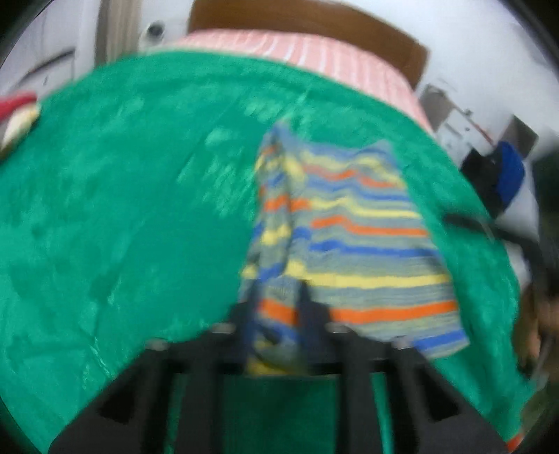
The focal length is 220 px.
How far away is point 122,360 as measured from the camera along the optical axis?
0.272 feet

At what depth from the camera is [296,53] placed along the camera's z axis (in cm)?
91.3

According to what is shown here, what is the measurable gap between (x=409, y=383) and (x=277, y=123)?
32.5 centimetres

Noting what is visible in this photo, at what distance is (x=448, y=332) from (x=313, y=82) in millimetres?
727

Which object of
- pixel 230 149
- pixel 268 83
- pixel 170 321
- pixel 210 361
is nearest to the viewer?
pixel 210 361

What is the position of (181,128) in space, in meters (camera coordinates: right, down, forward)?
(-0.121, -0.129, 0.229)

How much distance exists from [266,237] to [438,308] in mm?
156

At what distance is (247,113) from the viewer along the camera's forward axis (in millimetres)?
293

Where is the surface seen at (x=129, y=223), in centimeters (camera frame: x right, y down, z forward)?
(-11.5, -0.6, 13.8)

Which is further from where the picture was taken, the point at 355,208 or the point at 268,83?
the point at 268,83

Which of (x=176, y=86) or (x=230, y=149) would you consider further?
(x=176, y=86)

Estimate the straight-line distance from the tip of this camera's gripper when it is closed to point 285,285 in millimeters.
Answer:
8

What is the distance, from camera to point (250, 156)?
0.224 m

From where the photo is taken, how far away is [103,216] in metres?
0.133

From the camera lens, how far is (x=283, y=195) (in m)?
0.184

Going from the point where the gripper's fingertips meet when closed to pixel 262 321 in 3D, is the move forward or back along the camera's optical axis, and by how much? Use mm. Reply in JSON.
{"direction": "back", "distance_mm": 22}

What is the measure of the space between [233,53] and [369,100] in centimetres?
66.5

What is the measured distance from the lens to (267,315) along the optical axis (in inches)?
4.39

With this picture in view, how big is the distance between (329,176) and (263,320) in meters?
0.160

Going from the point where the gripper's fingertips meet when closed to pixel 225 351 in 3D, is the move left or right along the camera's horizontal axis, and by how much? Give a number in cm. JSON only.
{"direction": "left", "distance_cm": 1.9}

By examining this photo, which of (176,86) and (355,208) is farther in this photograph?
(176,86)

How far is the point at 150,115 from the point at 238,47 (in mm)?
1096

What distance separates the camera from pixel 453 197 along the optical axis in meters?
0.345

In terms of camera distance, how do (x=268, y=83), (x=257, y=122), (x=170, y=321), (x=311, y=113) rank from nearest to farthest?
1. (x=170, y=321)
2. (x=257, y=122)
3. (x=311, y=113)
4. (x=268, y=83)

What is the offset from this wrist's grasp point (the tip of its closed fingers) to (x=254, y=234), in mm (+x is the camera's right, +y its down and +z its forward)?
(-18, -33, 30)

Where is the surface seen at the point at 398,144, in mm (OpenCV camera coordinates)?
(281, -203, 420)

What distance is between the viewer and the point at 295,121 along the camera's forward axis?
319 mm
